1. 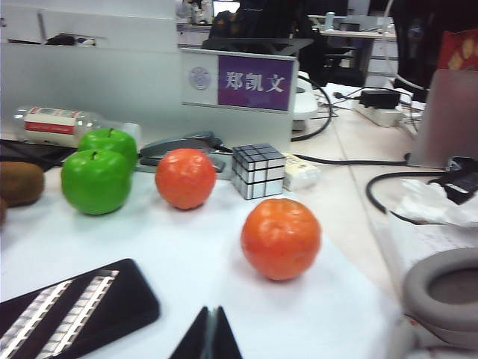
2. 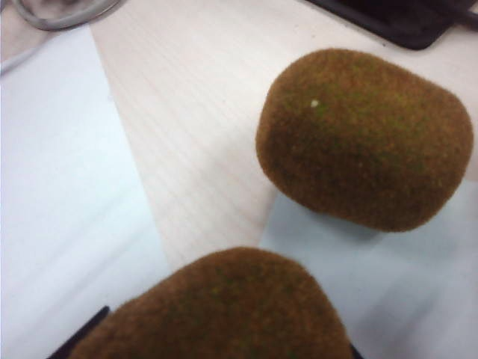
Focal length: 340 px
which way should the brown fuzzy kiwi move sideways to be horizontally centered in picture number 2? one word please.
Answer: left
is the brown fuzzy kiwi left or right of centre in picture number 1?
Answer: left
